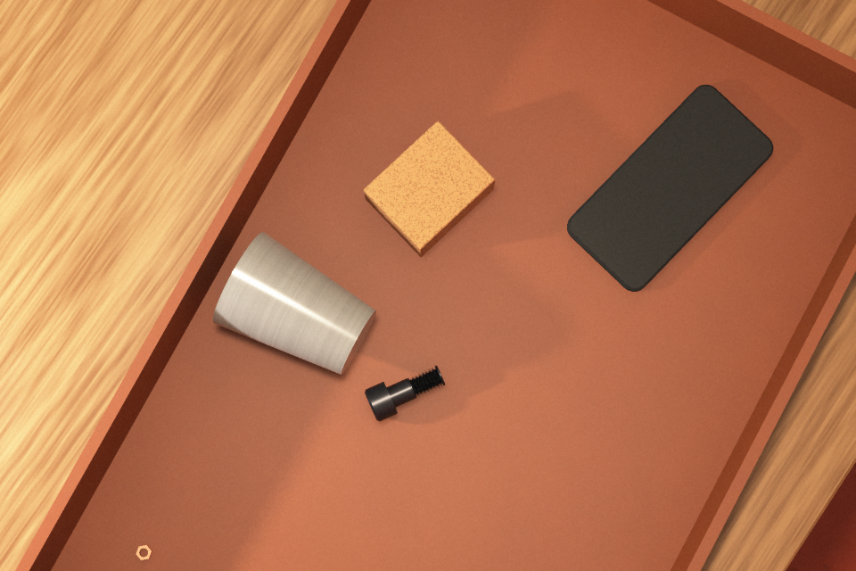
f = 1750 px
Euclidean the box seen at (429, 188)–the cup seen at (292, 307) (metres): 0.13
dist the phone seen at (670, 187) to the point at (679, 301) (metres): 0.08
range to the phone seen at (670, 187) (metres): 1.26
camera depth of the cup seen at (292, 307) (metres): 1.19
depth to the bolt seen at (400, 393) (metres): 1.23
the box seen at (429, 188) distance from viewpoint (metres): 1.23
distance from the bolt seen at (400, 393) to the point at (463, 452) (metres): 0.06
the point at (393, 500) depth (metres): 1.24
